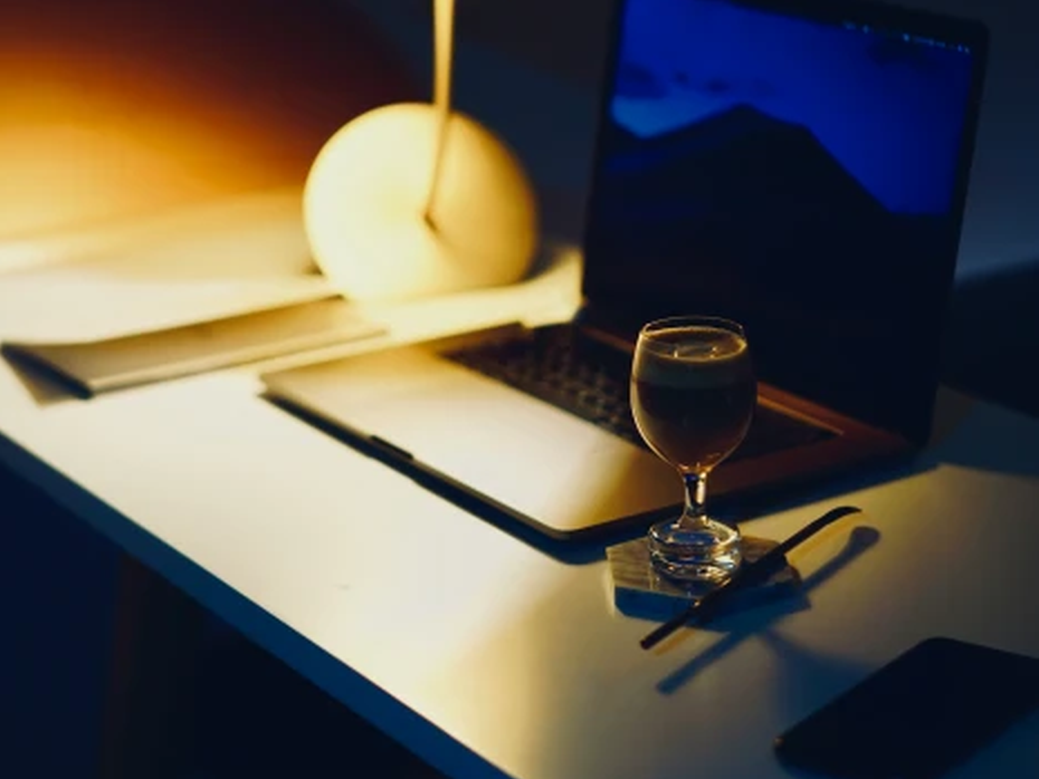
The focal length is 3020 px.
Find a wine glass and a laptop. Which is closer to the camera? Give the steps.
Wine glass: at (693, 431), depth ≈ 136.7 cm
Laptop: at (709, 224), depth ≈ 167.4 cm
Comparison: 136.7 < 167.4
Closer to the camera: wine glass
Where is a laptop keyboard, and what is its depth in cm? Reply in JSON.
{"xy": [602, 385], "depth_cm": 162.1}
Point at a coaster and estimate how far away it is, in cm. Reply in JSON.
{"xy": [671, 594], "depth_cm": 134.8}
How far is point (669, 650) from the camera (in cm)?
131.0
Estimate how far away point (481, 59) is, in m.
2.296
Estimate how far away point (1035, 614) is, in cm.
134.8
